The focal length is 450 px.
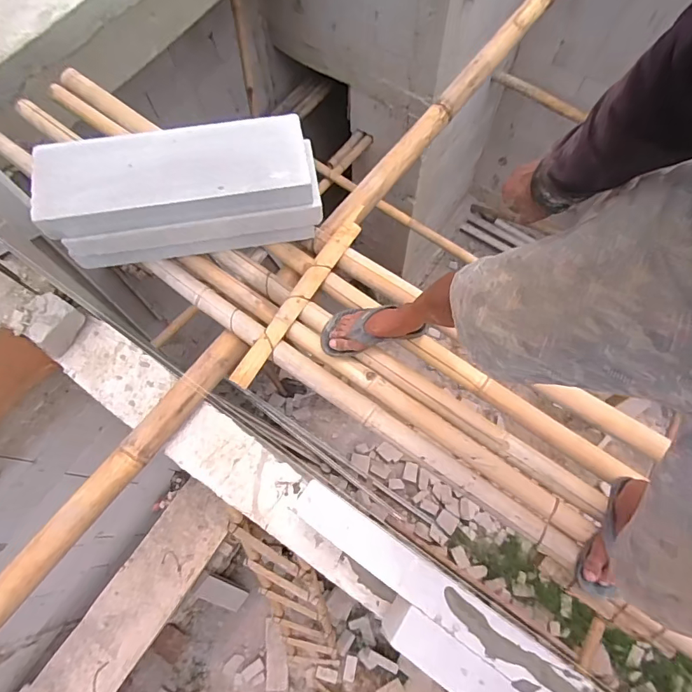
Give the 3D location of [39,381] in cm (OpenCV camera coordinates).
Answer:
(-89.6, 10.3, 131.8)

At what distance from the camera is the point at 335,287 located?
1.14 m

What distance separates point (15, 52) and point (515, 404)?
1.90 metres

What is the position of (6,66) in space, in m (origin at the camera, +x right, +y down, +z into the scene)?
(-1.120, -0.923, 1.489)

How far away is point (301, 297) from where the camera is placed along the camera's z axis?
3.635 feet

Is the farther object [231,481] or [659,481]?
[231,481]

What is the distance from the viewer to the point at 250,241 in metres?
1.14

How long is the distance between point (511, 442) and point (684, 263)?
661mm

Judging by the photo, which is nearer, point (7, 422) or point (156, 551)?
point (7, 422)

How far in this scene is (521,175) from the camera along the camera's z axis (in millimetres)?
591

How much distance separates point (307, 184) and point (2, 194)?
2.311 ft

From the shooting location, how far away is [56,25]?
153.7cm

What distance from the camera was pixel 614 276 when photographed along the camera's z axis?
46.1cm

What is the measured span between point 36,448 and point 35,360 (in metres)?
0.35

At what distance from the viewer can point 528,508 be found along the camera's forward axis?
0.96 m

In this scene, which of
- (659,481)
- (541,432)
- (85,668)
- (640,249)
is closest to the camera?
(640,249)

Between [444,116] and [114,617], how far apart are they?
255.2 centimetres

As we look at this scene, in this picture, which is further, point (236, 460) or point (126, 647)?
point (126, 647)

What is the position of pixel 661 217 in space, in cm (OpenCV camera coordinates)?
(29.5, -12.0, 42.1)

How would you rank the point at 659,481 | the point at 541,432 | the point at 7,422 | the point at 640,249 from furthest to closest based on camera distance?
the point at 7,422 → the point at 541,432 → the point at 659,481 → the point at 640,249

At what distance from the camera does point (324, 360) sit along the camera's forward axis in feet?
3.51

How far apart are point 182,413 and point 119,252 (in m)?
0.41

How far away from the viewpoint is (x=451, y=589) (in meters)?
0.81
